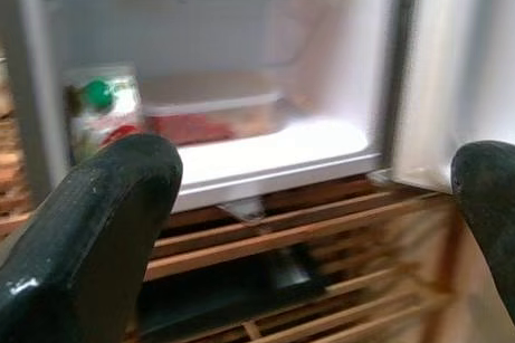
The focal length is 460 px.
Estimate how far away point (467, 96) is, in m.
0.458
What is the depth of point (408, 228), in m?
0.723
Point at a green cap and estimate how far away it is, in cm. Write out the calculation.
Pixel: (99, 95)
Endpoints: (93, 81), (104, 109)
Apparent span = sqrt((104 - 93)^2 + (109 - 81)^2) = 30 px
True span ≈ 3.1 cm
Distance = focal length * true span / apparent span = 460 * 3.1 / 30 = 47.5 cm
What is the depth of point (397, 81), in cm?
51.6
